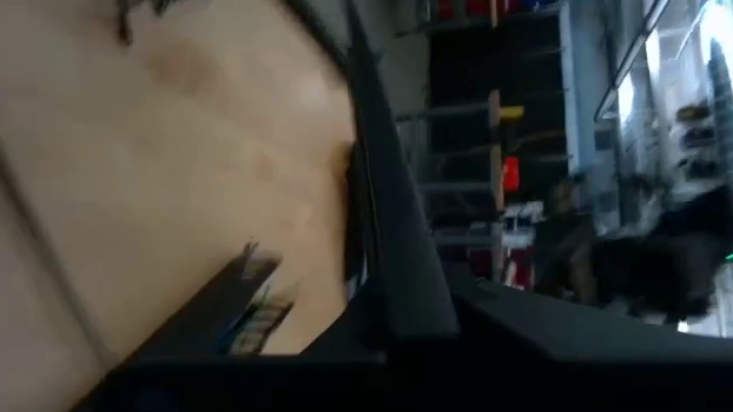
[request] Work out how far the surface at (474, 157) is from the camera's viewpoint. (in millimetres)
[reply] 3879
[request] Roughly how far is the surface at (688, 107) from the surface at (667, 92) in the actual scene (millimetres)?
[reply] 288
[request] Distance from the surface at (59, 25) to the surface at (177, 75) (millimetres)?
[reply] 80
